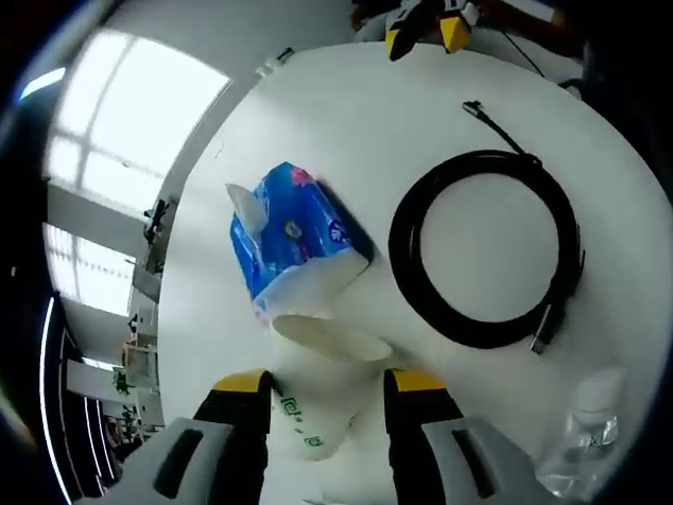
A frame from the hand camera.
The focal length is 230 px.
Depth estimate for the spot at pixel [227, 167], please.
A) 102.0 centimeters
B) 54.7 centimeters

B)

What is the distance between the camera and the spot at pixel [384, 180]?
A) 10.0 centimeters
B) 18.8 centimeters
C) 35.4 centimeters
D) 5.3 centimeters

B)

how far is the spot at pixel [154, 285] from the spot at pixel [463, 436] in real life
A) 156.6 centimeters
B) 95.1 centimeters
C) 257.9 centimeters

C)

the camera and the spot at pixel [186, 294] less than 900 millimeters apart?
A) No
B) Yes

B)

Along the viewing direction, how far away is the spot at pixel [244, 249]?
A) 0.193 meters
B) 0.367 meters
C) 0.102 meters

A)

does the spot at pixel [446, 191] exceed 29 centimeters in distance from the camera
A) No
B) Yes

A)

